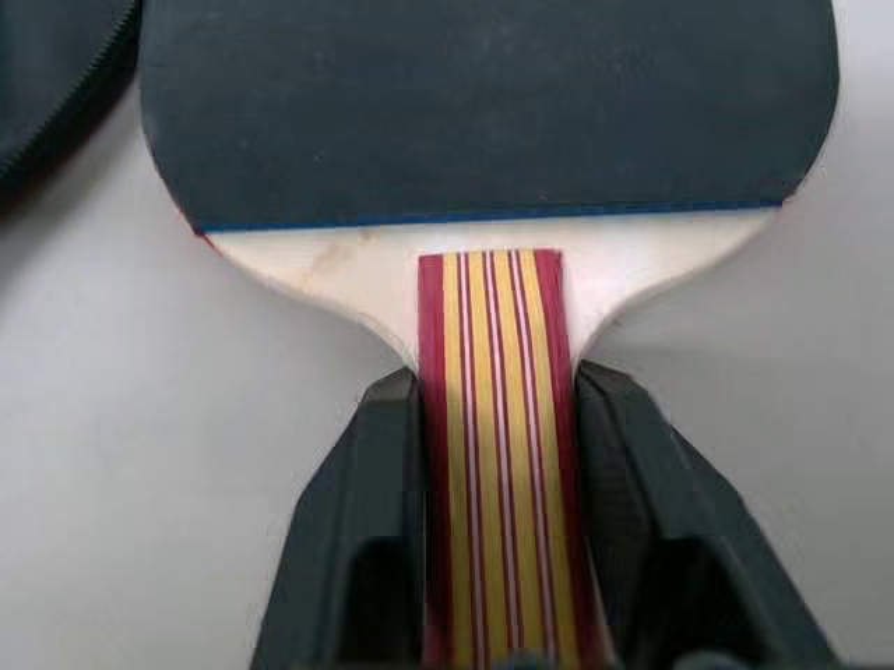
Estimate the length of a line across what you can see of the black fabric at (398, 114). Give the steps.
Actual size ≈ 13.3 cm
Edge pixels: (144, 114), (831, 114)
Apparent size = 831 - 144 = 687 px
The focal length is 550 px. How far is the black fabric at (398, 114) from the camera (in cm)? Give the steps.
Distance = focal length · actual size / apparent size = 550 · 13.3 / 687 = 10.6 cm
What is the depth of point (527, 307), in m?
0.09
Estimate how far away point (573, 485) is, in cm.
7.8
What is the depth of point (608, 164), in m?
0.10
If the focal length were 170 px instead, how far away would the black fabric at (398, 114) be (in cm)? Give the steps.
Distance = focal length · actual size / apparent size = 170 · 13.3 / 687 = 3.3 cm
